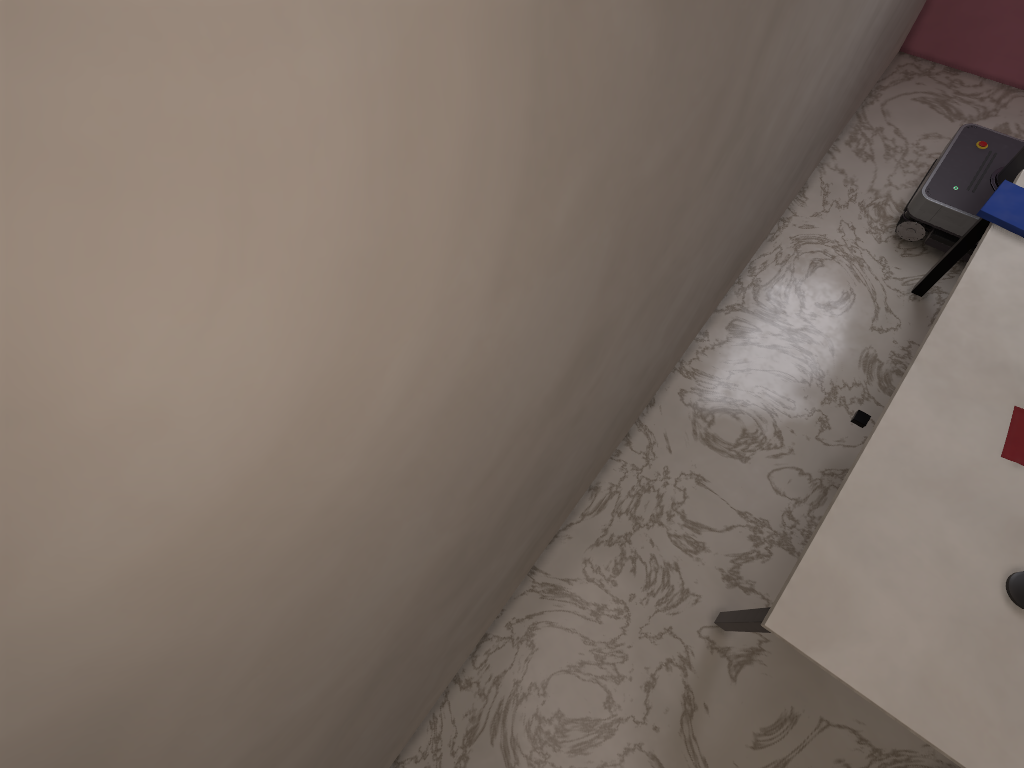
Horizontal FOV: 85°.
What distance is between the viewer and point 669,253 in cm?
132.9

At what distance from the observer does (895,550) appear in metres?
1.54

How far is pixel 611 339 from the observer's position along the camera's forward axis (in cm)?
132.0

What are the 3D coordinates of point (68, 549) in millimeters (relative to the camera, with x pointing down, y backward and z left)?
(114, -381, 305)

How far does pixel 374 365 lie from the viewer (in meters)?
0.56

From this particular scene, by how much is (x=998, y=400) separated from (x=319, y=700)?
200.7cm

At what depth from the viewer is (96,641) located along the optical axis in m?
0.45

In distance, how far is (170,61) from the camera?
27.4 cm

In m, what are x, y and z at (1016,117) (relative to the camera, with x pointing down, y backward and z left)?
(-1.416, -2.941, -2.681)

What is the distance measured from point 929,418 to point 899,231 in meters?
1.48

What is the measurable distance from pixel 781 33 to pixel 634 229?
0.53 m

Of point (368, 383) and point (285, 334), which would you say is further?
point (368, 383)

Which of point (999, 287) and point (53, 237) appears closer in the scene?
point (53, 237)

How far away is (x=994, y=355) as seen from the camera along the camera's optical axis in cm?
172.8

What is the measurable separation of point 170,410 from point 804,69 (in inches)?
66.34

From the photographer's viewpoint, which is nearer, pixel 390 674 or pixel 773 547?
pixel 390 674

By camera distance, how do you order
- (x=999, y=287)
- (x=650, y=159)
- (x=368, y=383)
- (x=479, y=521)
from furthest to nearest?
(x=999, y=287)
(x=479, y=521)
(x=650, y=159)
(x=368, y=383)

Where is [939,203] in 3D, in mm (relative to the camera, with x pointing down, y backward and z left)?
(-807, -2473, -1910)

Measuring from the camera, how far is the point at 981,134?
2589 millimetres

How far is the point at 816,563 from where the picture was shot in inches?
61.28

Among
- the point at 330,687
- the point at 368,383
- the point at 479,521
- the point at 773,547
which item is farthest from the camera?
the point at 773,547

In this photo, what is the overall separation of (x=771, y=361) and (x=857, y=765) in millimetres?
1572

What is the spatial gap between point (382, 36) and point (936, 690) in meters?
1.86
